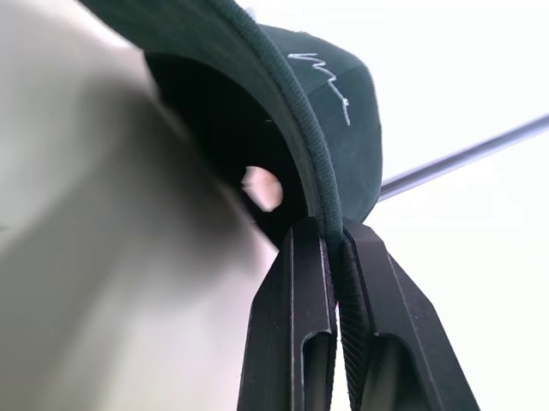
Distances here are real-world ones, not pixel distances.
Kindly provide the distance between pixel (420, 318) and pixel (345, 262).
about 2.1 centimetres
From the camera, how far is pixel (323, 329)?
about 5.9 centimetres
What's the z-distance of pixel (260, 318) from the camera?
about 6.5 centimetres
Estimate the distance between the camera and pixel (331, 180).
about 8.2 centimetres
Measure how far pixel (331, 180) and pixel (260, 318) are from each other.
about 3.7 centimetres
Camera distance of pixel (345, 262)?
about 7.7 centimetres
